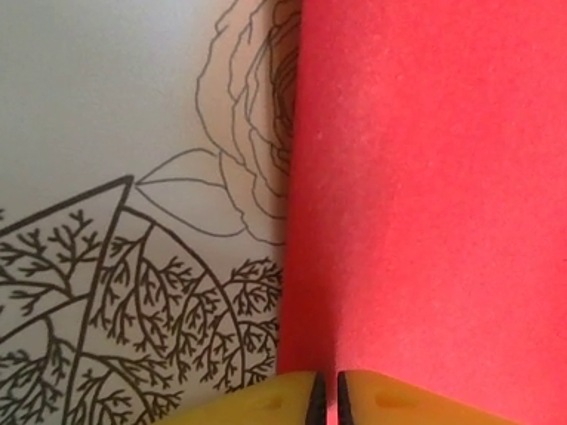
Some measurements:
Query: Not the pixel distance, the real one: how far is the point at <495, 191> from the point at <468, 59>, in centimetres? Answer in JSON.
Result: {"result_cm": 2.6}
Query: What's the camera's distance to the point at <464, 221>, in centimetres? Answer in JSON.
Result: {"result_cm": 10.0}
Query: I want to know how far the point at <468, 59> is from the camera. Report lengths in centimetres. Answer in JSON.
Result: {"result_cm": 8.7}
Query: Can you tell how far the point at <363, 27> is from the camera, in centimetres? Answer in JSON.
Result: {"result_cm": 7.5}
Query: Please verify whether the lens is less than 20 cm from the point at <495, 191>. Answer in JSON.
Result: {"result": true}
